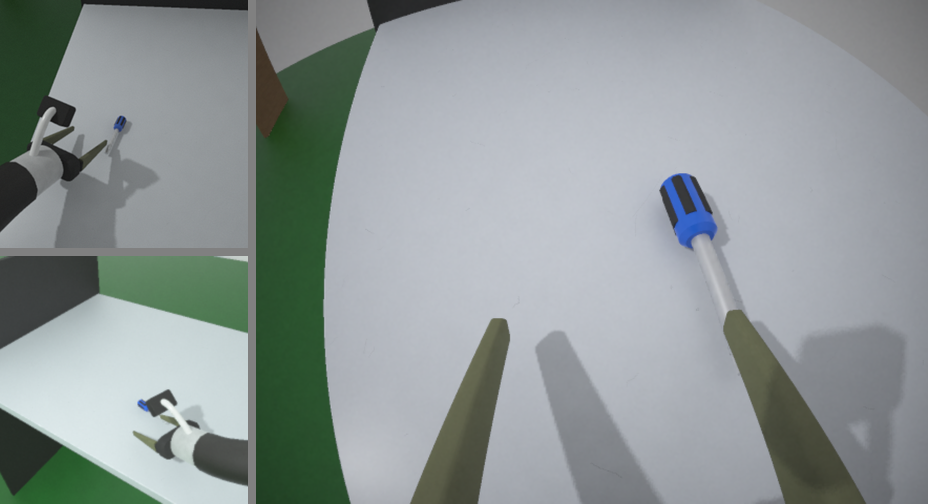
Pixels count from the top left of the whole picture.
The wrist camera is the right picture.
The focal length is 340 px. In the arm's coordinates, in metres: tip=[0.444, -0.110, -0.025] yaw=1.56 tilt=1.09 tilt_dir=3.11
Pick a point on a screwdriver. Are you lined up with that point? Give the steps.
Screwdriver: at (698, 236)
Going straight down, the gripper lands at: (613, 345)
Offset right in the image ≈ 0.043 m
Offset up in the image ≈ 0.048 m
Image right, in the arm's axes = (cos(yaw), sin(yaw)) = (cos(1.56), sin(1.56)) = (0.011, 1.000)
Image up, in the arm's axes = (-sin(yaw), cos(yaw)) = (-1.000, 0.011)
Move = offset right * image right + offset up * image up = 0.043 * (0.011, 1.000) + 0.048 * (-1.000, 0.011) = (-0.048, 0.044) m
New position = tip + move = (0.444, -0.110) + (-0.048, 0.044) = (0.396, -0.066) m
Distance to move = sqrt((-0.048)^2 + 0.044^2) = 0.065 m
Lined up (within 0.02 m)? 0.065 >= 0.02, so no
